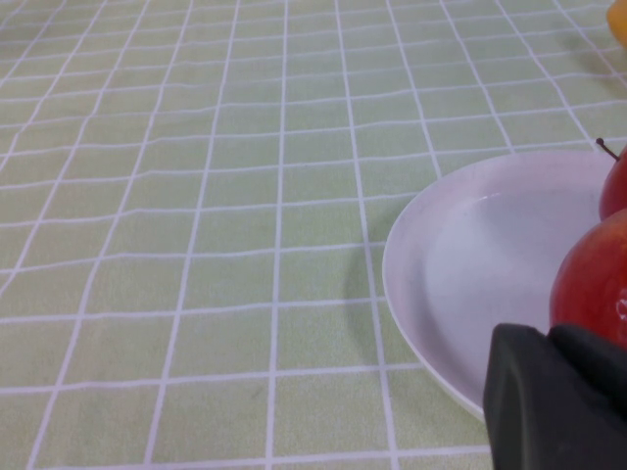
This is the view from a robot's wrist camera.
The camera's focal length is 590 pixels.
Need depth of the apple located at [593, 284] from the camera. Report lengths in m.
Somewhere near 0.20 meters.

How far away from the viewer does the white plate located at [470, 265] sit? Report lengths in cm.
Roughly 30 centimeters from the viewpoint.

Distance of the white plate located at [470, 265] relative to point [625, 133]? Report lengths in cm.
Approximately 16 centimeters.

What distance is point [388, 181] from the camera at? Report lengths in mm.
357 millimeters or so.

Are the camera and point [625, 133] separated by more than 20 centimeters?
Yes.

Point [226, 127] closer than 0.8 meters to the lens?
Yes.

